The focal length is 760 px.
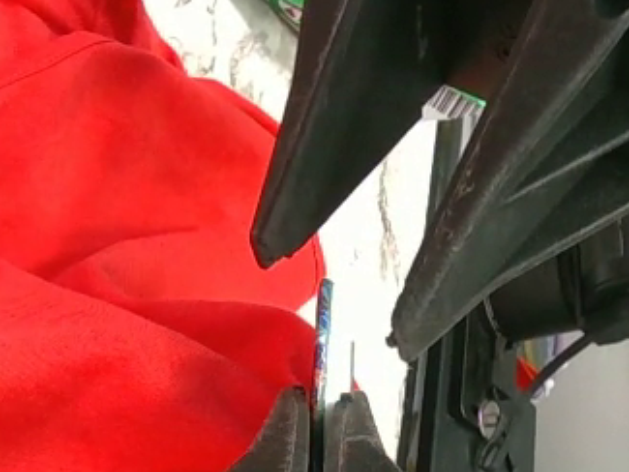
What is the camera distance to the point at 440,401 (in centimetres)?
44.3

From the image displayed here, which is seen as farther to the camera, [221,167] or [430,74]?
[221,167]

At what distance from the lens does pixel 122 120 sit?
0.915ft

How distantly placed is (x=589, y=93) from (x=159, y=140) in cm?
17.4

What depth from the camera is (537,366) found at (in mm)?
546

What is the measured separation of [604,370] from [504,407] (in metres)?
0.252

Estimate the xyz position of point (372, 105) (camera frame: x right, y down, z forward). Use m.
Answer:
(0.014, -0.031, 0.185)

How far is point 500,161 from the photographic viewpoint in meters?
0.144

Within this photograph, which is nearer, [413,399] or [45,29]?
[45,29]

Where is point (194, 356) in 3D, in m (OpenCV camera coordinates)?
(-0.032, 0.033, 0.203)

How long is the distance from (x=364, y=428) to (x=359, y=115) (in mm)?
87

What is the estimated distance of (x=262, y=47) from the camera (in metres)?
0.395

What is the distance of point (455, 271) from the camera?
0.151 meters

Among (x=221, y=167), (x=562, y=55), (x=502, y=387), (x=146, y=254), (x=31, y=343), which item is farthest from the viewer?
(x=502, y=387)

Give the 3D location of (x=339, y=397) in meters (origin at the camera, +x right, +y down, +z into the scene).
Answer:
(0.005, 0.029, 0.135)

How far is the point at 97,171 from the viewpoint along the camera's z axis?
27.3cm

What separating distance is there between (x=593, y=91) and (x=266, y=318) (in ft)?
0.342

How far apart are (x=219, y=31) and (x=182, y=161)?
99 millimetres

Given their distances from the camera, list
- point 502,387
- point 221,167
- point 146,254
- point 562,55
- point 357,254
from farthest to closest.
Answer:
point 502,387 → point 357,254 → point 221,167 → point 146,254 → point 562,55

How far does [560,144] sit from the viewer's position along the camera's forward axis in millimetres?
158

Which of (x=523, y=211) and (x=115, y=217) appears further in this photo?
(x=115, y=217)

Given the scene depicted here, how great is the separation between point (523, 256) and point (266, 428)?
81 mm

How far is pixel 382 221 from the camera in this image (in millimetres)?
445
